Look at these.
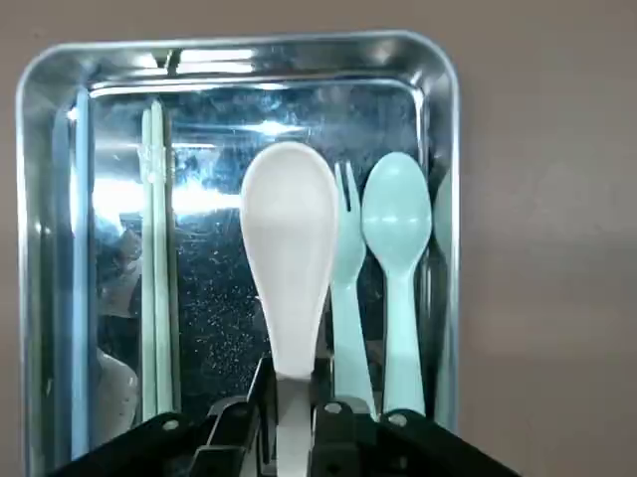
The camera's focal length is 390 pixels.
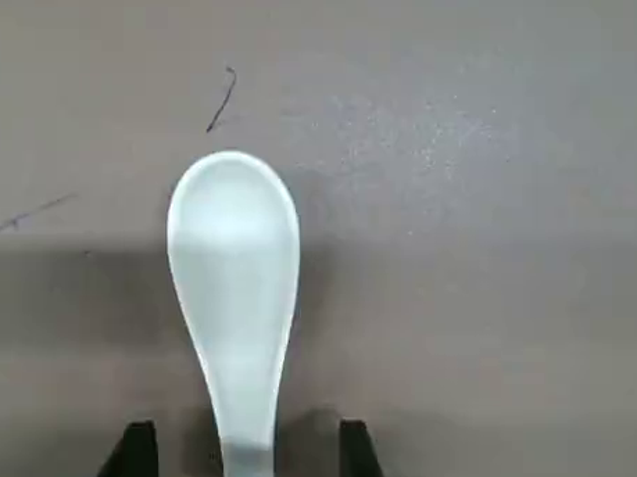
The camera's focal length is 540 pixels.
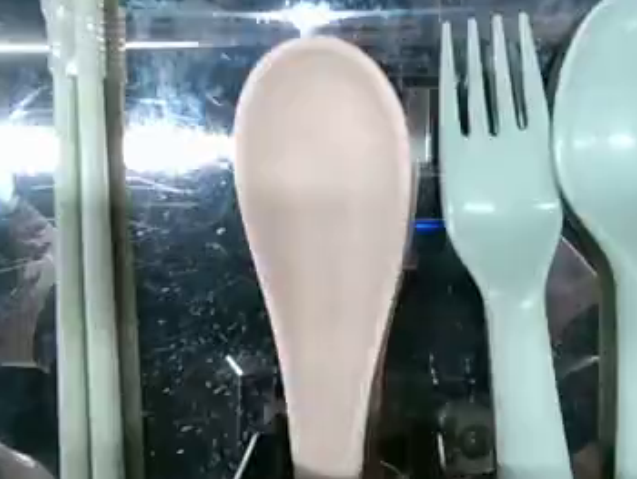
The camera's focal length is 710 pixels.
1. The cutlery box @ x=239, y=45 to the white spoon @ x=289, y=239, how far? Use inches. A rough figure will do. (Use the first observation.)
4 in
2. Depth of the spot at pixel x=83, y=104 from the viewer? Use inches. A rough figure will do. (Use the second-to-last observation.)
6 in
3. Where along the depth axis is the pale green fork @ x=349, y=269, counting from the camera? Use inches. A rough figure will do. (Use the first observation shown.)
7 in
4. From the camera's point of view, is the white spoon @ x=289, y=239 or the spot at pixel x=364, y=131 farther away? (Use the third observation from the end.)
The spot at pixel x=364, y=131
